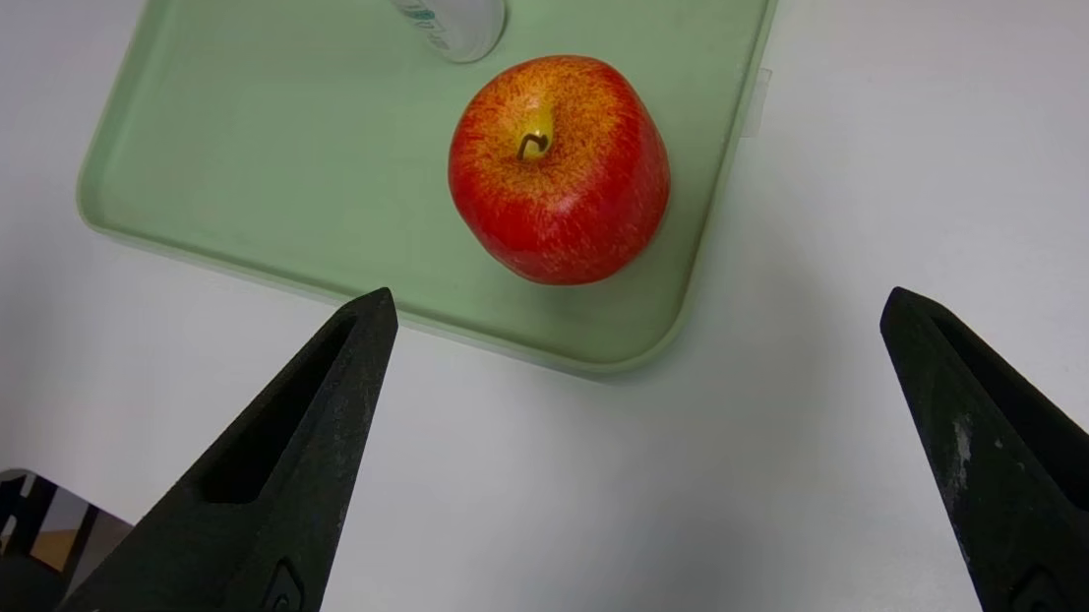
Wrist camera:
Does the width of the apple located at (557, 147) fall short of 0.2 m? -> yes
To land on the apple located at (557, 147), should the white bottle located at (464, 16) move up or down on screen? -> down
